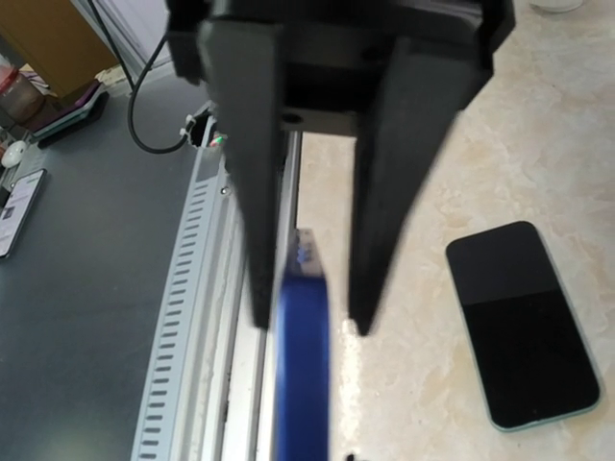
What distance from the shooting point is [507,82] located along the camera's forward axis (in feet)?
1.443

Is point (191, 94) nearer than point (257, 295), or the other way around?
point (257, 295)

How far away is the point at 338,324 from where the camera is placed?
1.216ft

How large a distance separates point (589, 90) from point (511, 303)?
0.740 feet

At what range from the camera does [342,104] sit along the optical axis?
0.161m

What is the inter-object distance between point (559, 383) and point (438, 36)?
0.244 m

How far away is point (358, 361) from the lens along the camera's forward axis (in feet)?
1.134

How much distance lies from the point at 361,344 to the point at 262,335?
8.4cm

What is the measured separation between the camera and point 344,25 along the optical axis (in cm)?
11.5

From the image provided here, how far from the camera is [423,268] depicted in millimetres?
368

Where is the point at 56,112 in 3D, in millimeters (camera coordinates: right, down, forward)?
(-417, -199, 764)

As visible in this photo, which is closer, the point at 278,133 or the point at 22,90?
the point at 278,133

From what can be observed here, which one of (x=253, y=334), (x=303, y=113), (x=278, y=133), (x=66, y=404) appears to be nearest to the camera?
(x=278, y=133)

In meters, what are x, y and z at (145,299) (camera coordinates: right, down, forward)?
(-0.155, 0.067, 0.469)

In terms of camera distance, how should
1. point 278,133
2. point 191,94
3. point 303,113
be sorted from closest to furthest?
point 278,133, point 303,113, point 191,94

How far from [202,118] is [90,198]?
0.182 meters

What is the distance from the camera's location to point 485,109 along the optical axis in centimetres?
43.2

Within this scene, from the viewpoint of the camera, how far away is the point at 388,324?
0.353 meters

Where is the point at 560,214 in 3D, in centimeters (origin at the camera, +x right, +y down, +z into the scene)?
(19.4, -1.2, 34.3)

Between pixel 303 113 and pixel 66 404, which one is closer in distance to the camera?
pixel 303 113

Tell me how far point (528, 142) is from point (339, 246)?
0.606ft

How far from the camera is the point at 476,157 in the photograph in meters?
0.405

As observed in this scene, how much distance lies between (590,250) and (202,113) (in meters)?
0.478
